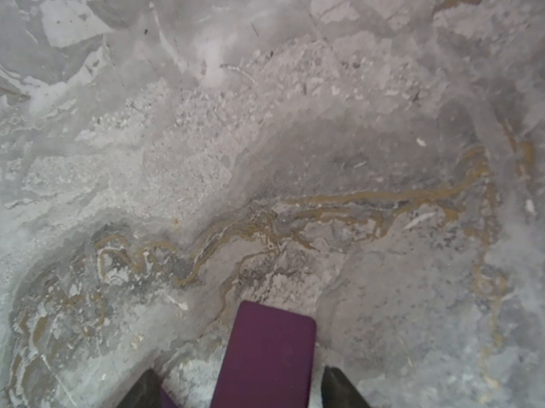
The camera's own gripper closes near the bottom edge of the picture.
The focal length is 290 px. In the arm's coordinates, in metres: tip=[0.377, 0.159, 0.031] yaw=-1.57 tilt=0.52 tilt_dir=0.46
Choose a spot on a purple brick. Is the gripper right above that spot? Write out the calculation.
Purple brick: at (259, 383)
Going straight down, the gripper lands at: (246, 386)
Error right in the image: about 0.005 m
Error up in the image: about 0.002 m
Image right, in the arm's axes = (cos(yaw), sin(yaw)) = (cos(-1.57), sin(-1.57)) = (0.001, -1.000)
Image up, in the arm's axes = (-sin(yaw), cos(yaw)) = (1.000, 0.001)
Move = error right * image right + error up * image up = 0.005 * (0.001, -1.000) + 0.002 * (1.000, 0.001) = (0.002, -0.005) m
Target = tip + move = (0.377, 0.159) + (0.002, -0.005) = (0.379, 0.154) m
Length of the move = sqrt(0.002^2 + (-0.005)^2) = 0.005 m
Lined up (within 0.02 m)? 0.005 < 0.02, so yes
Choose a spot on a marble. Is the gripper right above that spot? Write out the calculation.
Marble: at (250, 143)
Going straight down, the gripper lands at: (246, 386)
Error right in the image: about -0.003 m
Error up in the image: about 0.078 m
Image right, in the arm's axes = (cos(yaw), sin(yaw)) = (cos(-1.57), sin(-1.57)) = (0.001, -1.000)
Image up, in the arm's axes = (-sin(yaw), cos(yaw)) = (1.000, 0.001)
Move = error right * image right + error up * image up = -0.003 * (0.001, -1.000) + 0.078 * (1.000, 0.001) = (0.078, 0.003) m
Target = tip + move = (0.377, 0.159) + (0.078, 0.003) = (0.455, 0.162) m
Length of the move = sqrt(0.078^2 + 0.003^2) = 0.078 m
Lined up (within 0.02 m)? 0.078 >= 0.02, so no
